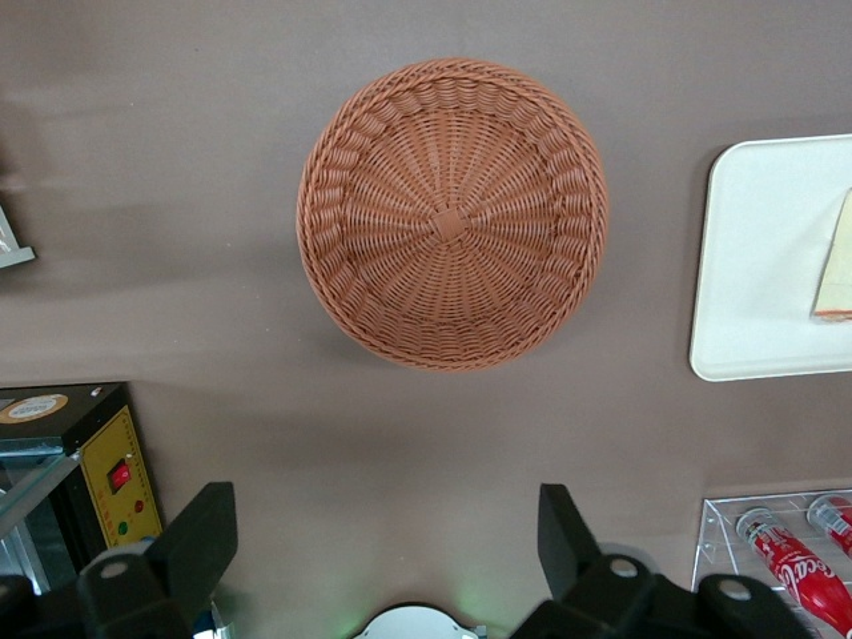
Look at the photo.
With the gripper as reference, the basket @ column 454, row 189 sits to the right.
Seen from the wrist camera, the basket sits off the gripper axis vertically, at 5 inches up.
The forward distance from the fingertips along the approach axis to the basket is 15 inches.
